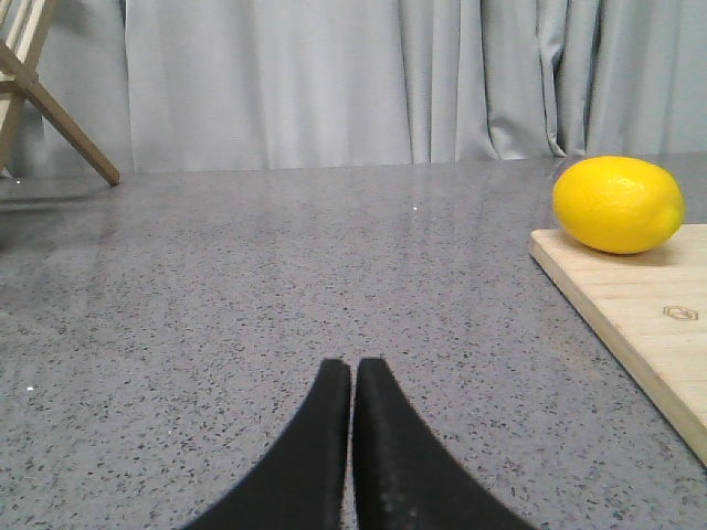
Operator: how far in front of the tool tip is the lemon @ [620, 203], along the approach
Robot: 23.0 cm in the pointing direction.
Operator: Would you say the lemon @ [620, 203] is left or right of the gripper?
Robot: For the lemon @ [620, 203], it's right.
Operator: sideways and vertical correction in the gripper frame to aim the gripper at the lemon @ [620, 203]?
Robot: It's 17.0 cm right and 2.5 cm down.
